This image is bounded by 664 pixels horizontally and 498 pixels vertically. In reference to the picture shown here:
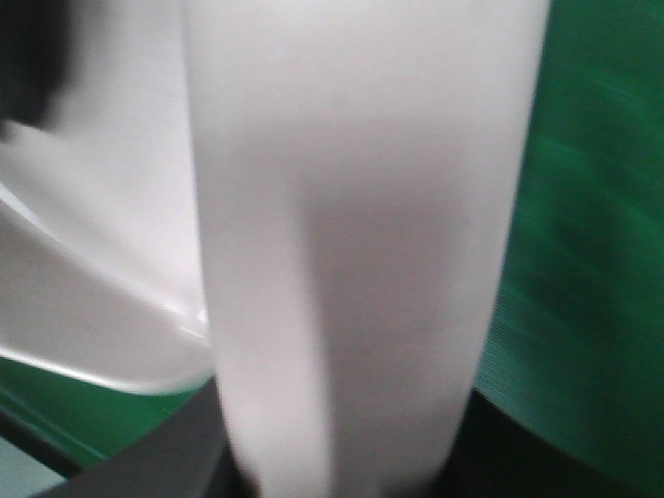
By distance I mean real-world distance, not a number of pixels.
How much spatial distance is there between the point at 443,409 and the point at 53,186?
156mm

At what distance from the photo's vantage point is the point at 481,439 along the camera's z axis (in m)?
0.074

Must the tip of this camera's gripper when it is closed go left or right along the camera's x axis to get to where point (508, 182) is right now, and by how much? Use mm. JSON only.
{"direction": "right", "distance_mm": 24}

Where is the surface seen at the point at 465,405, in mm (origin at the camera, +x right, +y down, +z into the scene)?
(20, 26, 77)

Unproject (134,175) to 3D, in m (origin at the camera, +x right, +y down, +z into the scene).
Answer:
(-0.075, -0.022, 0.197)

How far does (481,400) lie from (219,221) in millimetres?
59

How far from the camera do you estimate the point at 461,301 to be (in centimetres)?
6.7

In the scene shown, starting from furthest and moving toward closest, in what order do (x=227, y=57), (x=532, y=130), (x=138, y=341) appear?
(x=138, y=341)
(x=532, y=130)
(x=227, y=57)

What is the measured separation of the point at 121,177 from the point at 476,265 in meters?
0.165

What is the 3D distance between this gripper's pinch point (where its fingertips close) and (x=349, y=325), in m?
0.010

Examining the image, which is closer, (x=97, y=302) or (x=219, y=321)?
(x=219, y=321)

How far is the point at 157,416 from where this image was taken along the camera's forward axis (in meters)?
0.218

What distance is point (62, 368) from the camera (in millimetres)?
178

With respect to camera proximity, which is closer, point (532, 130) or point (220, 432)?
point (220, 432)

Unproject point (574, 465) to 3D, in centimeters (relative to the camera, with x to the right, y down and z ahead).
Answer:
(3.3, 3.2, 7.0)

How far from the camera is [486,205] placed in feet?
0.212

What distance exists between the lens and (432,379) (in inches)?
2.69

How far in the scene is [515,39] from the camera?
0.201 feet

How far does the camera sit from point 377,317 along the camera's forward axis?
2.79 inches

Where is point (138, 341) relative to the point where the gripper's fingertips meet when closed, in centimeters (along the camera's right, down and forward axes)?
(-7.3, 1.2, 7.5)

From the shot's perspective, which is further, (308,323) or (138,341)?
(138,341)

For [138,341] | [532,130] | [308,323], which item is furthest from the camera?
[138,341]

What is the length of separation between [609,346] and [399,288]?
16.1cm

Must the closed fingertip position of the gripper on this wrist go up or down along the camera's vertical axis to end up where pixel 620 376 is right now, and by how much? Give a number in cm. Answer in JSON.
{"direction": "down", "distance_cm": 2.4}

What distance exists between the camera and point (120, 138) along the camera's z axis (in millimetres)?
195

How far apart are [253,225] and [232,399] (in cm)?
3.0

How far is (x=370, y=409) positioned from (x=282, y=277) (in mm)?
31
